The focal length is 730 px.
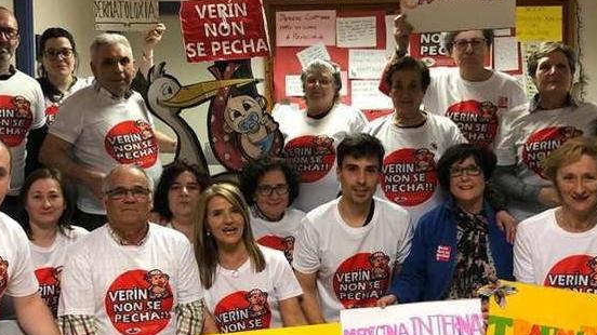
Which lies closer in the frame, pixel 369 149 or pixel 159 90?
pixel 369 149

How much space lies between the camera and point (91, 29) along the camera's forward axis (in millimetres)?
5585

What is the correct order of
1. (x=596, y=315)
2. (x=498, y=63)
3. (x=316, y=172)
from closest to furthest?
(x=596, y=315) → (x=316, y=172) → (x=498, y=63)

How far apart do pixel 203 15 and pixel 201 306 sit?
1337mm

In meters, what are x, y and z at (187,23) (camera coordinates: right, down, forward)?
(-0.48, -0.62, 3.10)

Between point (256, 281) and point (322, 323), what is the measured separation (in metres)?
0.26

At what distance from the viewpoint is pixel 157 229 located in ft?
8.02

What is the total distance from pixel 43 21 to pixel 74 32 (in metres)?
0.56

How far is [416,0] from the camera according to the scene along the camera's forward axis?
3.14 m

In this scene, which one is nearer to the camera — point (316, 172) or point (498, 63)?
point (316, 172)

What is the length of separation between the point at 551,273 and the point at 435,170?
0.69 meters

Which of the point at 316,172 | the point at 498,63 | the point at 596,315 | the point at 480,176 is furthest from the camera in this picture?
the point at 498,63

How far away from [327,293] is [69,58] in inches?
70.5

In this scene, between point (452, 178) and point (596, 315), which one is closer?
point (596, 315)

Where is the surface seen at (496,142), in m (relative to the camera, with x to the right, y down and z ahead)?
(0.85, -0.11, 3.13)

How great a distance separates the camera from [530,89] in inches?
216

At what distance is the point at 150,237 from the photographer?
7.88 feet

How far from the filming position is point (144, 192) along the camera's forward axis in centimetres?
236

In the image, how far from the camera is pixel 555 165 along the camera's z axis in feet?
8.13

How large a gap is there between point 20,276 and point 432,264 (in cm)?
139

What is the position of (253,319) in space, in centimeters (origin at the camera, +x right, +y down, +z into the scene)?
(-15, 51, 246)

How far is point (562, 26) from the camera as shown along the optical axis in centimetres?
554

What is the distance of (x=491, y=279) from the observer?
2584 mm
